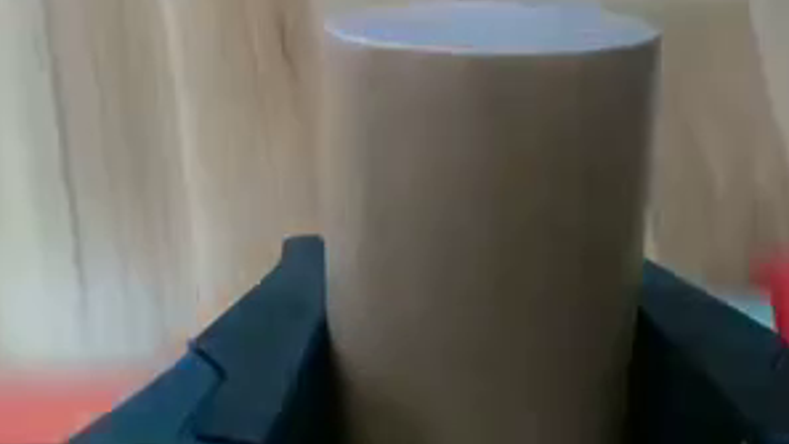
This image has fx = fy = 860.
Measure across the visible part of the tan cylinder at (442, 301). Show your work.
Real span ≈ 2.7 cm
Endpoints: (329, 298), (634, 307)
Apparent span = √((634 - 329)² + (307 - 298)²) = 305 px
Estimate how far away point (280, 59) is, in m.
0.25
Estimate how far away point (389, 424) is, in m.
0.08
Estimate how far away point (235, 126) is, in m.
0.25
